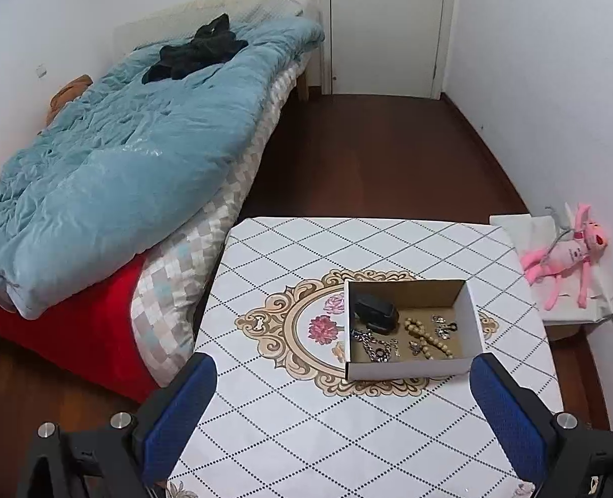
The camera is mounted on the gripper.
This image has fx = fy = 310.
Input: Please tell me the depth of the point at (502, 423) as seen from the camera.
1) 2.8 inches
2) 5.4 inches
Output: 1)
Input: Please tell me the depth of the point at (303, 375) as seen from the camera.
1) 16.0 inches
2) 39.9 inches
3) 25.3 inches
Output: 1)
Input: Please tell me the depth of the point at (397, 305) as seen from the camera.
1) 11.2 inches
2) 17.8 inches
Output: 2)
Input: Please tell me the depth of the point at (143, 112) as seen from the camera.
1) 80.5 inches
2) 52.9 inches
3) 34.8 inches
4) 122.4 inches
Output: 3)
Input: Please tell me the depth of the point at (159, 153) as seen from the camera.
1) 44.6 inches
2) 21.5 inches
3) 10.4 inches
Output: 2)
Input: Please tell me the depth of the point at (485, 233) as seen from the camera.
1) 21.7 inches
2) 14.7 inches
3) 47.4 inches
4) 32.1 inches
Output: 1)
